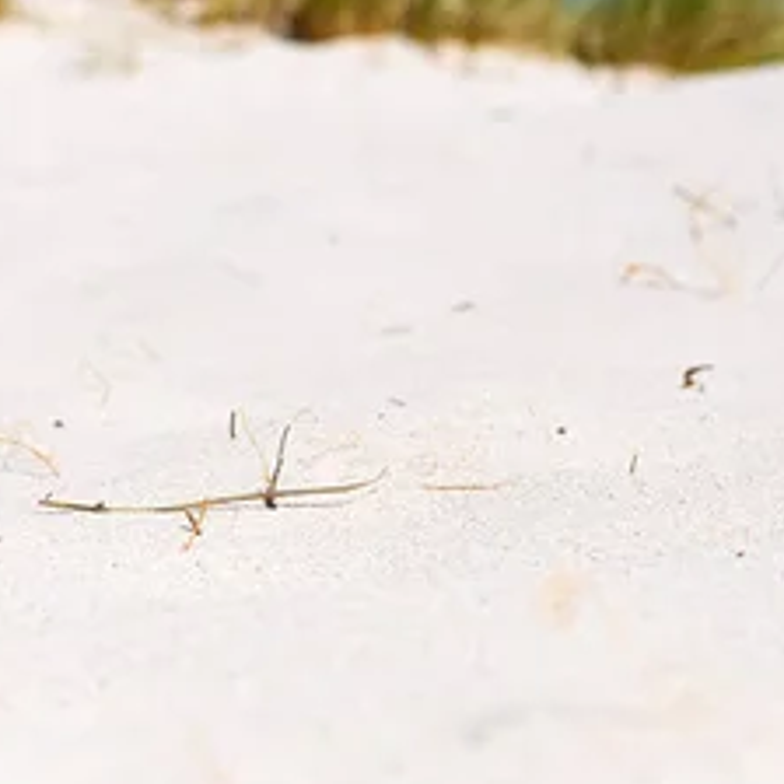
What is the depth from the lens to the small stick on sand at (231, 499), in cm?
154.8
